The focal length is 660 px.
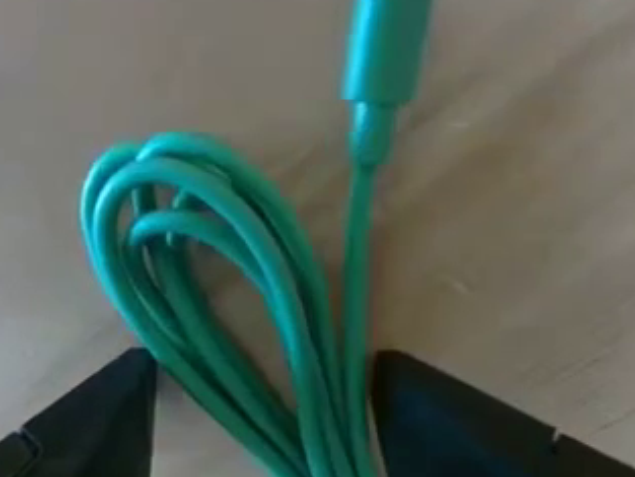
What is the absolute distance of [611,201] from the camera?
0.11 meters

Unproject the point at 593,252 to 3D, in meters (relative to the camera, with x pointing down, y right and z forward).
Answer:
(0.002, 0.041, 0.109)

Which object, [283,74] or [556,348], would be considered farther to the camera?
[556,348]

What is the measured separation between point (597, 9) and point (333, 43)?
0.04 metres

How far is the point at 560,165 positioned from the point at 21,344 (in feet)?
0.29

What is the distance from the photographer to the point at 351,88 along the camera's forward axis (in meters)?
0.09

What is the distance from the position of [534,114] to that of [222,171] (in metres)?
0.04

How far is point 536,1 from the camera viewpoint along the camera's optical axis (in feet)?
0.31

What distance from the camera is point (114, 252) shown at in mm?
93

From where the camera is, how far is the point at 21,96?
88 mm

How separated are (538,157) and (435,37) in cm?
2.4

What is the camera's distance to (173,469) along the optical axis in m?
0.11

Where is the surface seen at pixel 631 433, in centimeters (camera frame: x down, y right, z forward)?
(3.4, 5.3, 12.2)

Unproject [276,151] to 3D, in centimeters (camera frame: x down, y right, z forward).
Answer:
(-1.3, -0.6, 9.6)

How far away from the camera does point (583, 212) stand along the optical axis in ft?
0.35

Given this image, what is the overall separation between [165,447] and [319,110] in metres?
0.06

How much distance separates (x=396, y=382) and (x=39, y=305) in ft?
0.18

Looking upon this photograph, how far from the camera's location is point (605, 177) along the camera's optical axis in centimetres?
10.5

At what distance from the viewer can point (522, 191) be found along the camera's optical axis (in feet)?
0.34
